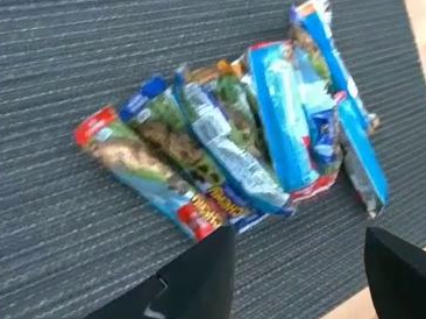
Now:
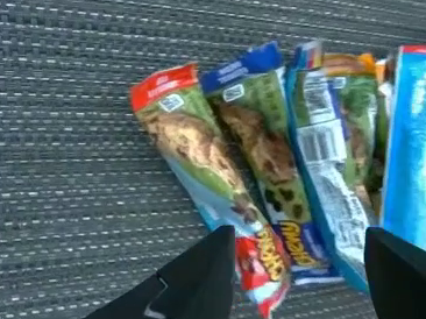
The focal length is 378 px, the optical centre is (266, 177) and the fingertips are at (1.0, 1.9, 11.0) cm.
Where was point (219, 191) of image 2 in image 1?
[156, 179]
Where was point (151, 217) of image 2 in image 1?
[119, 217]
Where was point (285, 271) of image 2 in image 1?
[225, 222]
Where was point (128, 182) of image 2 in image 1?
[95, 198]
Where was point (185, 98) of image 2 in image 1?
[112, 128]
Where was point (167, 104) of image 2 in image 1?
[101, 136]
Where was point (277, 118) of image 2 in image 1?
[177, 121]
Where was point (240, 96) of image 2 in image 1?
[148, 115]
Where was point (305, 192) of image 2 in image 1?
[214, 162]
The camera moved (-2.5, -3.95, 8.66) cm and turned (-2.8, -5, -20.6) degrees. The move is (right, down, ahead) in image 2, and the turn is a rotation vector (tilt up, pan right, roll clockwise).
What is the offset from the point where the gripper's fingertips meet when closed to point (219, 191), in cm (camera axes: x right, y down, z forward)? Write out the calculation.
Match in image 1: (156, 179)
Lens distortion: small
Without the rotation = (156, 179) rotated by (2.8, 5, 20.6) degrees = (199, 129)
Parallax in y = 129 - 191 = -62 px
Pixels from centre = 129 - 177 = -48 px
Depth = (focal length * move down - pixels from centre * move ahead) / parallax = (378 * (-3.95) - (-48) * 8.66) / (-62) = (-1493.1 - (-415.68)) / (-62) = -1077.42 / (-62) = 17.4 cm
Right of the camera = (x - centre x) * depth / focal length = (219 - 266) * 17.4 / 378 = -2.2 cm
Down from the camera = (y - centre y) * depth / focal length = (191 - 177) * 17.4 / 378 = 0.6 cm
Offset = (right, down, depth) - fingertips = (-2.2, 0.6, 17.4) - (1.0, 1.9, 11.0) = (-3.2, -1.3, 6.4) cm
Between the fingers? no
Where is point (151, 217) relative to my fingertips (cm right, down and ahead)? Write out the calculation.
Match in image 1: (119, 217)
Lens distortion: small
Without the rotation = (119, 217) rotated by (2.8, 5, 20.6) degrees = (154, 151)
Parallax in y = 151 - 217 = -66 px
Pixels from centre = 151 - 177 = -26 px
Depth = (focal length * move down - pixels from centre * move ahead) / parallax = (378 * (-3.95) - (-26) * 8.66) / (-66) = (-1493.1 - (-225.16)) / (-66) = -1267.94 / (-66) = 19.2 cm
Right of the camera = (x - centre x) * depth / focal length = (151 - 266) * 19.2 / 378 = -5.8 cm
Down from the camera = (y - centre y) * depth / focal length = (217 - 177) * 19.2 / 378 = 2.0 cm
Offset = (right, down, depth) - fingertips = (-5.8, 2.0, 19.2) - (1.0, 1.9, 11.0) = (-6.8, 0.1, 8.2) cm
Between the fingers? no
